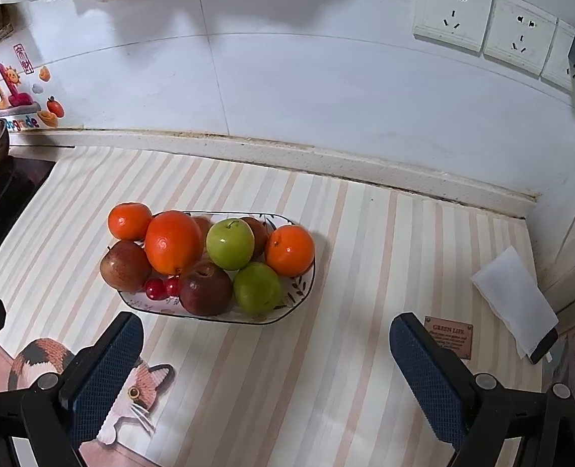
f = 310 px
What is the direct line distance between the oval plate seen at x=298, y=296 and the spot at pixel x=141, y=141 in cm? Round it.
44 cm
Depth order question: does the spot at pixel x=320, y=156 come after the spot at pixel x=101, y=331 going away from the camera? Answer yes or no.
Yes
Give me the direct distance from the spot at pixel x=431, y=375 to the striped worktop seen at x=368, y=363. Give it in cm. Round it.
28 cm
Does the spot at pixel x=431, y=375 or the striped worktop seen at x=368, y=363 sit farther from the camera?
The striped worktop seen at x=368, y=363
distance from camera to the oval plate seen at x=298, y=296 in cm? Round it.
36 cm
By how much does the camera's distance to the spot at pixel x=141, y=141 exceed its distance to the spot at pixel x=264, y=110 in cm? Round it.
10 cm
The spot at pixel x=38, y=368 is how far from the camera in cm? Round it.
32 cm
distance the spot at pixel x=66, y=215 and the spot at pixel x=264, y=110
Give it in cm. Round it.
42 cm
